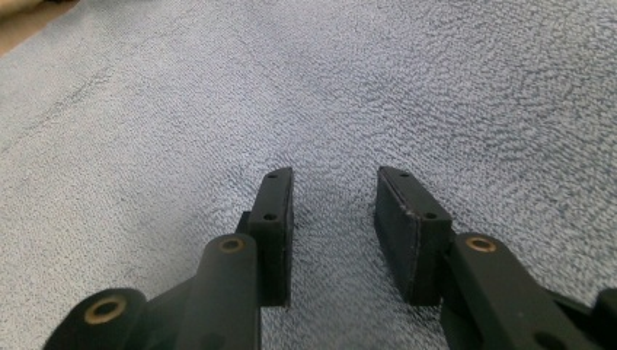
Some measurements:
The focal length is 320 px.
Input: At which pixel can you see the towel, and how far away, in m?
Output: x=408, y=80, 0.16 metres
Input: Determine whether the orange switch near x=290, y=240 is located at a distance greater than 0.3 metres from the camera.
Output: No orange switch in view, so I can't say.
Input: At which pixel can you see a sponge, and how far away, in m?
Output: I can't find the sponge in this picture.
